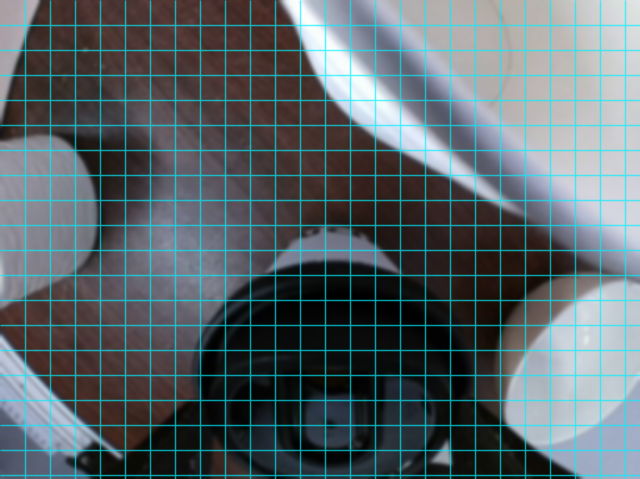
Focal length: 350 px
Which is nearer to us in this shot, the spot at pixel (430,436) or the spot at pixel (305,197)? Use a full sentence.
Of the two, the spot at pixel (430,436) and the spot at pixel (305,197), the one nearest the camera is the spot at pixel (430,436).
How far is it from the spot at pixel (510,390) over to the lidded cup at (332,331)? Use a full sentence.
In the real scene, the spot at pixel (510,390) and the lidded cup at (332,331) are separated by 13.3cm, point to point.
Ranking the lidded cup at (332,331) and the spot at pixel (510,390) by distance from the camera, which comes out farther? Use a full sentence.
Given the lidded cup at (332,331) and the spot at pixel (510,390), the farther one from the lens is the spot at pixel (510,390).
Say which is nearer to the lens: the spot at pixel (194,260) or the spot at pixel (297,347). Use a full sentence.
Of the spot at pixel (194,260) and the spot at pixel (297,347), nearest the camera position is the spot at pixel (297,347).
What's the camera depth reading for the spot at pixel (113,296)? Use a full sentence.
The estimated depth of the spot at pixel (113,296) from the camera is 21.8cm.
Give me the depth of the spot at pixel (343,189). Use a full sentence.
As far as I can tell, the spot at pixel (343,189) is 19.3cm from the camera.
